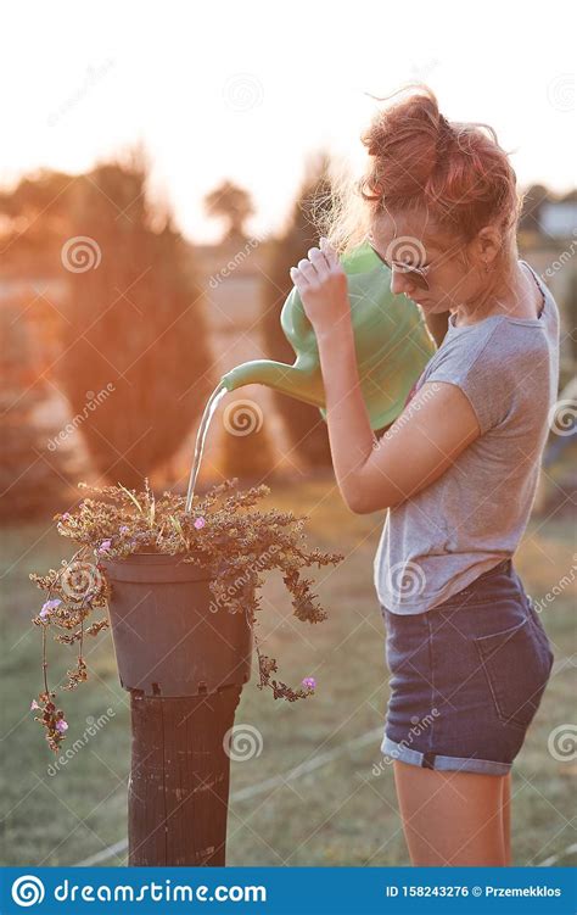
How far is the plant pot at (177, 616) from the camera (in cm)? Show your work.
Opposite edges: (111, 625), (248, 626)
True size ≈ 20.3 cm
Size in the image = sqrt((248 - 111)^2 + (626 - 625)^2) = 137 px
Focal length ≈ 1080 px
Depth = focal length * true size / size in the image = 1080 * 20.3 / 137 = 160.0 cm
